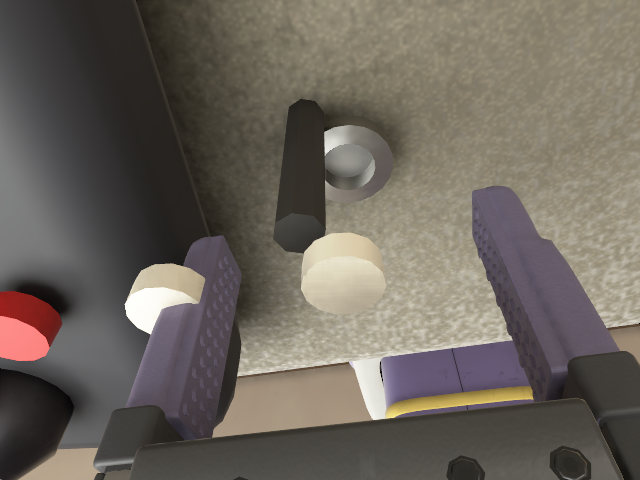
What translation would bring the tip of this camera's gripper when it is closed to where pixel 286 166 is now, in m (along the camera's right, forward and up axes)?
(-0.018, 0.002, 0.020)

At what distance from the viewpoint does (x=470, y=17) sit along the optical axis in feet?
0.476

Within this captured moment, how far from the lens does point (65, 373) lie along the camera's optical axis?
154 millimetres

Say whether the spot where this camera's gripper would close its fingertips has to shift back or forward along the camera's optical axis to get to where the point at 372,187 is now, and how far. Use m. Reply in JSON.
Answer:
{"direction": "forward", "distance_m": 0.047}

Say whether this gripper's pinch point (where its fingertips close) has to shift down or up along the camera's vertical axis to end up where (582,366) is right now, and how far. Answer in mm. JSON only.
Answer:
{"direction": "down", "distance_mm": 23}

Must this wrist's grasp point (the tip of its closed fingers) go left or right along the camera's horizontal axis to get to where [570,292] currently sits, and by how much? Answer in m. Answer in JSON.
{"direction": "right", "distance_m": 0.041}

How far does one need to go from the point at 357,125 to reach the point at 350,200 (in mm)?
32

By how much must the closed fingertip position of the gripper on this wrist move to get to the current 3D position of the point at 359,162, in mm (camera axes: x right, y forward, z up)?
(8, 49, 29)

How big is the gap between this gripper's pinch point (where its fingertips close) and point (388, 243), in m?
0.082

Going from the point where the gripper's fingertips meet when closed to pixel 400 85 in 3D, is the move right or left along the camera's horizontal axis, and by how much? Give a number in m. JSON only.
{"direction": "right", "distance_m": 0.020}

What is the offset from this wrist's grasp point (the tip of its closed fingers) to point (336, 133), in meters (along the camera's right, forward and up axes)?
(-0.002, 0.032, 0.036)

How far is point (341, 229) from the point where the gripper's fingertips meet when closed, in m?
0.073

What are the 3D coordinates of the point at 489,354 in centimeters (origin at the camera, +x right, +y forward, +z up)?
(15.7, 42.1, -10.6)

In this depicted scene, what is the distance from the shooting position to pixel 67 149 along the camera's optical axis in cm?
10.4

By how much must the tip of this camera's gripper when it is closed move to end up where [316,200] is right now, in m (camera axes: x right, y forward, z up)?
(-0.009, -0.011, 0.009)

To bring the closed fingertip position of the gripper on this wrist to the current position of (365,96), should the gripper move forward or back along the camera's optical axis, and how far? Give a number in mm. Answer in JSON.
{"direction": "forward", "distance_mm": 32}

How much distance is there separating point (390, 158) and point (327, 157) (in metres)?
0.025

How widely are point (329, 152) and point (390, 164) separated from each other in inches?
0.95

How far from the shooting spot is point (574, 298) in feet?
0.285

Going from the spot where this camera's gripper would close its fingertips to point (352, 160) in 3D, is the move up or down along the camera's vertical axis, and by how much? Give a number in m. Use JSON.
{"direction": "up", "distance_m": 0.030}
